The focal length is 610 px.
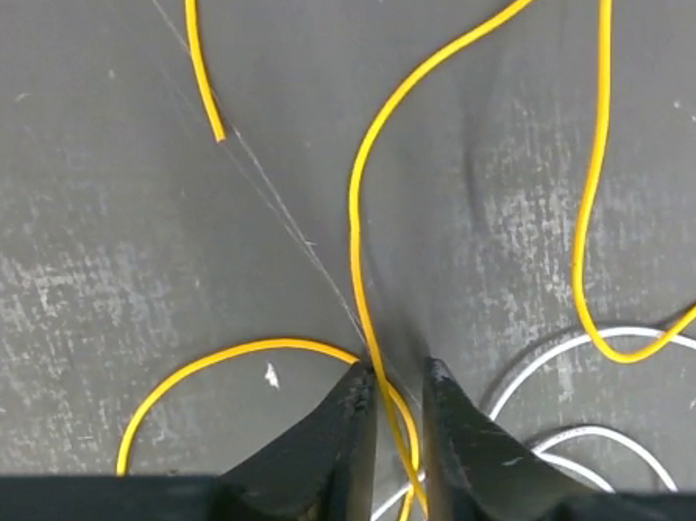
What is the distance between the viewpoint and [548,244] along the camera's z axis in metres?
0.143

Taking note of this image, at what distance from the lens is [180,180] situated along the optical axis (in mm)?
137

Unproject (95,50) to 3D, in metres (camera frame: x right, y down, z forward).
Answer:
(-0.051, -0.043, 0.131)

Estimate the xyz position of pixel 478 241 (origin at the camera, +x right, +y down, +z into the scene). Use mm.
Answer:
(31, -5, 142)

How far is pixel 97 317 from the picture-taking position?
144 mm

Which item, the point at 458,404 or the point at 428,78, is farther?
the point at 428,78

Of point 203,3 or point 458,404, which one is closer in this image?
point 458,404

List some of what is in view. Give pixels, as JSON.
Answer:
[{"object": "yellow cable", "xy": [356, 219]}]

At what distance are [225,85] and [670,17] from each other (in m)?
0.098

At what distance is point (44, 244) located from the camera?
140 mm

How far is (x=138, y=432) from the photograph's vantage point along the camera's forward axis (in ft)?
0.498

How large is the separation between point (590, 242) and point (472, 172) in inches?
1.35

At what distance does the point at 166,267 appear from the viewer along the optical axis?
0.142 meters

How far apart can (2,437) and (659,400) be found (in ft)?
0.548

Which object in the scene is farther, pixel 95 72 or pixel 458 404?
pixel 95 72

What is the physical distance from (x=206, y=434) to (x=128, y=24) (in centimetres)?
9.5

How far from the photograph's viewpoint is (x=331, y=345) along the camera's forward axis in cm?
14.8

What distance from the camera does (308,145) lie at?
0.447ft
